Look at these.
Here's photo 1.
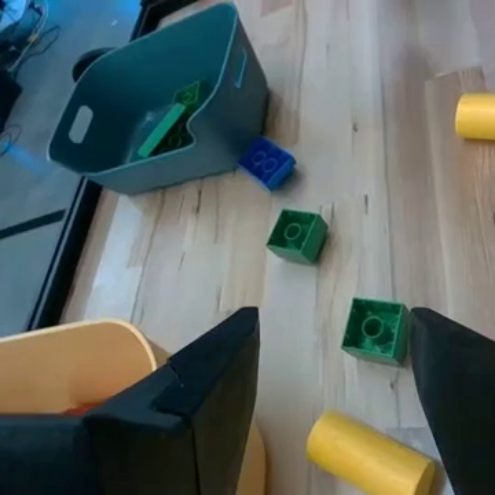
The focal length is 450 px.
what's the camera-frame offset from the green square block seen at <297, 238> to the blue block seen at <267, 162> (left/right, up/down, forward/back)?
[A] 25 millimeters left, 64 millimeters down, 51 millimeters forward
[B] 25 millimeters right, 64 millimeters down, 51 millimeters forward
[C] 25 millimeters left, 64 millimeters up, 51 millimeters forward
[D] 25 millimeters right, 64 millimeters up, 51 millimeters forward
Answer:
C
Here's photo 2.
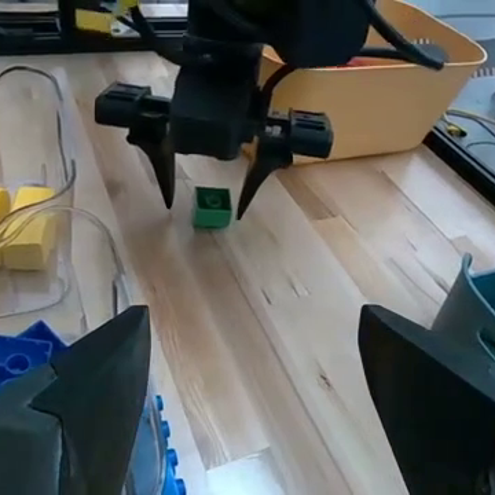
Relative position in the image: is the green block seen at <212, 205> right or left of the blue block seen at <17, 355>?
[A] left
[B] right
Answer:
B
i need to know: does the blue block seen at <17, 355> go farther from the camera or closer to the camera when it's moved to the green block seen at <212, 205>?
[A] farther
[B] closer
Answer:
A
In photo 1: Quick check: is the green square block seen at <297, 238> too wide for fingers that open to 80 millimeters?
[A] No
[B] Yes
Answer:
A
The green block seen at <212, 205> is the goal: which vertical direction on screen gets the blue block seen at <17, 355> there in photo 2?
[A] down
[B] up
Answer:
B
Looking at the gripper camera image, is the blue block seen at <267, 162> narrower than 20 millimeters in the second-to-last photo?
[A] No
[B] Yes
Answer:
A
